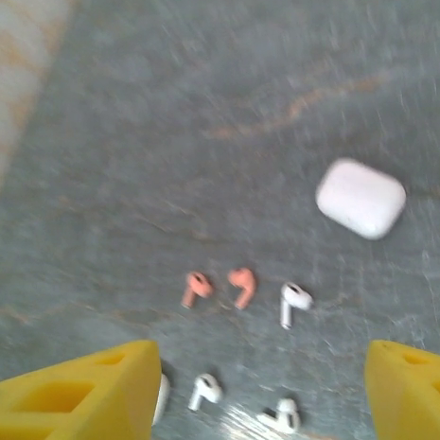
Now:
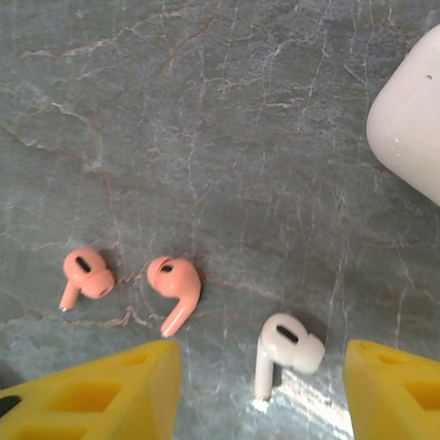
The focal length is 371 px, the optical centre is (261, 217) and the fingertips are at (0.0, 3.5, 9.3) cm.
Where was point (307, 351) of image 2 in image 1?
[303, 296]
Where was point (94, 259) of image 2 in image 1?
[202, 276]
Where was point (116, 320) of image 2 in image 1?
[213, 310]
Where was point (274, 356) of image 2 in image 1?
[290, 302]
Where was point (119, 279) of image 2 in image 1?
[215, 288]
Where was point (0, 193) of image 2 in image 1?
[147, 256]
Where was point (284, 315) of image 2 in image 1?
[292, 282]
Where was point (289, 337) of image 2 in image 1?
[295, 290]
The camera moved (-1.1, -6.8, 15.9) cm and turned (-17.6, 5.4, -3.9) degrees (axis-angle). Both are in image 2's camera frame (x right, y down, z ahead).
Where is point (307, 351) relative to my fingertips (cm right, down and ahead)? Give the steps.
In image 1: (303, 296)
Lens distortion: small
Corrected for the turn = (303, 296) rotated by (17.6, -5.4, 3.9) degrees = (266, 182)
Disparity in y = 182 − 351 = -169 px
Pixels from centre = 182 − 217 = -35 px
Depth = (focal length × move down − pixels from centre × move ahead) ÷ disparity = (371 × (-6.8) − (-35) × 15.9) ÷ (-169) = (-2522.8 − (-556.5)) ÷ (-169) = -1966.3 ÷ (-169) = 11.6 cm
Right of the camera = (x − centre x) × depth ÷ focal length = (307 − 261) × 11.6 ÷ 371 = 1.4 cm
Down from the camera = (y − centre y) × depth ÷ focal length = (351 − 217) × 11.6 ÷ 371 = 4.2 cm
Offset = (right, down, depth) − fingertips = (1.4, 4.2, 11.6) − (0.0, 3.5, 9.3) = (1.4, 0.7, 2.3) cm
Between the fingers? no
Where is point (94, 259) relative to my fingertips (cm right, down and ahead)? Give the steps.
In image 1: (202, 276)
Lens distortion: small
Corrected for the turn = (202, 276) rotated by (17.6, -5.4, 3.9) degrees = (165, 156)
Disparity in y = 156 − 259 = -103 px
Pixels from centre = 156 − 217 = -61 px
Depth = (focal length × move down − pixels from centre × move ahead) ÷ disparity = (371 × (-6.8) − (-61) × 15.9) ÷ (-103) = (-2522.8 − (-969.9)) ÷ (-103) = -1552.9 ÷ (-103) = 15.1 cm
Right of the camera = (x − centre x) × depth ÷ focal length = (94 − 261) × 15.1 ÷ 371 = -6.8 cm
Down from the camera = (y − centre y) × depth ÷ focal length = (259 − 217) × 15.1 ÷ 371 = 1.7 cm
Offset = (right, down, depth) − fingertips = (-6.8, 1.7, 15.1) − (0.0, 3.5, 9.3) = (-6.8, -1.8, 5.8) cm
Between the fingers? no
